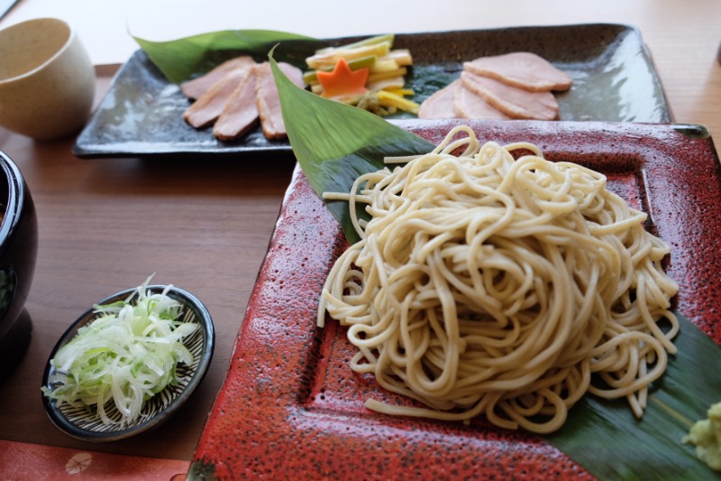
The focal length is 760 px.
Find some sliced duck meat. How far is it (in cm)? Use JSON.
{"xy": [521, 71], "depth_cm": 44.6}
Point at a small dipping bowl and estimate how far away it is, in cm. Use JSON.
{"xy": [154, 404], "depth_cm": 31.2}
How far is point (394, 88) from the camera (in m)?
0.465
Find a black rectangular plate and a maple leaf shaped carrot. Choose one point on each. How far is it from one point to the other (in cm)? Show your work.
Black rectangular plate: pixel (438, 64), depth ≈ 48.7 cm
Maple leaf shaped carrot: pixel (342, 80), depth ≈ 46.8 cm
Gap across the image ≈ 6.2 cm
Depth gap = 48.7 - 46.8 = 1.9 cm
Total distance = sqrt(gap across the image^2 + depth gap^2) = sqrt(6.2^2 + 1.9^2) = 6.5 cm
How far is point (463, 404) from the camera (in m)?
0.277
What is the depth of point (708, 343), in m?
0.277
